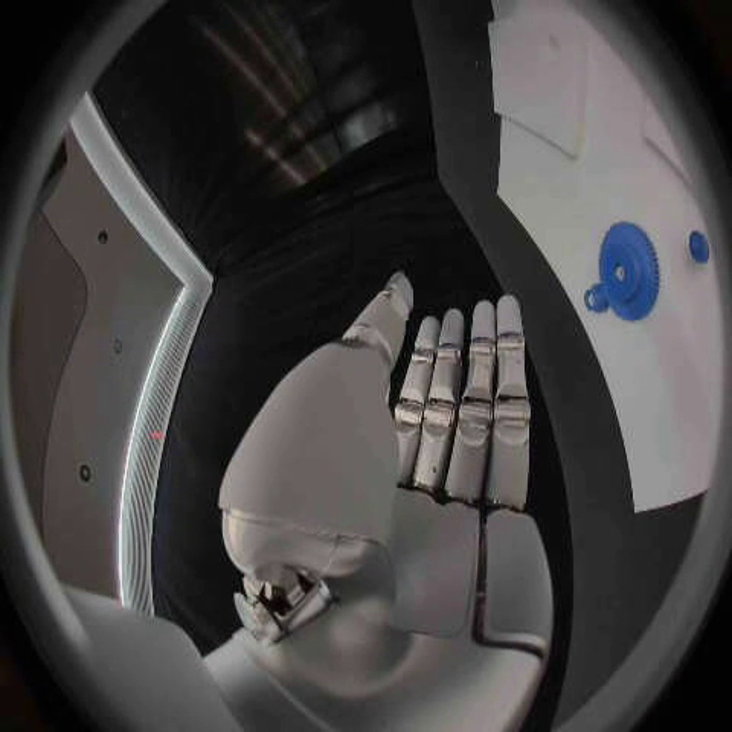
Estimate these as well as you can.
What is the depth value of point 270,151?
86.0cm
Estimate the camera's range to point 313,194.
111.0cm
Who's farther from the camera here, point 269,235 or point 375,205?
Point 269,235
